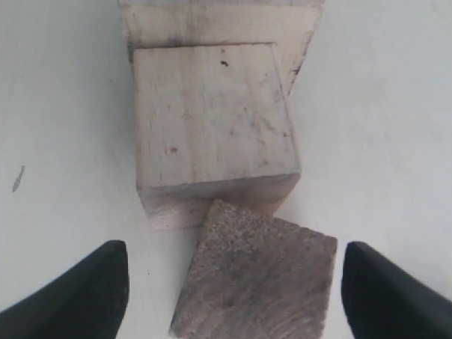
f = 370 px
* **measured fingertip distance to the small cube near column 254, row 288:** 1.1 cm
